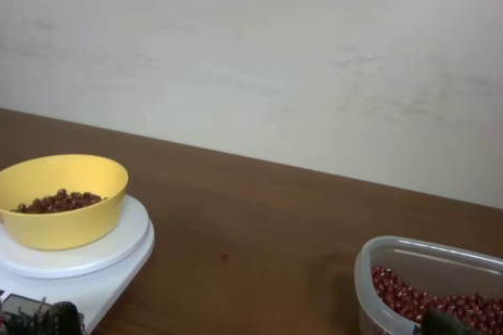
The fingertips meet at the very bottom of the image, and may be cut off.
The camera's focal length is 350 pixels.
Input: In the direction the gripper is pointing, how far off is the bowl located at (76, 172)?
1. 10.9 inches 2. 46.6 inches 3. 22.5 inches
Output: 1
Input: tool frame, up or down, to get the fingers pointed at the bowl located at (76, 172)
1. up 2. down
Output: 2
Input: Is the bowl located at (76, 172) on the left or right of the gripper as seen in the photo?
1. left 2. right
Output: 1
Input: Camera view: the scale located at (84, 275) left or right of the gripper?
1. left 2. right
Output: 1
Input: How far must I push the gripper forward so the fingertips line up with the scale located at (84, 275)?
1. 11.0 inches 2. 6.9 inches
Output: 2
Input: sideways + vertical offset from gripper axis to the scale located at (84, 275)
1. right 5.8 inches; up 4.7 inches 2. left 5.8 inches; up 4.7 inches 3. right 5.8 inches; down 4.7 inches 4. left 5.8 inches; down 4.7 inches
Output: 4
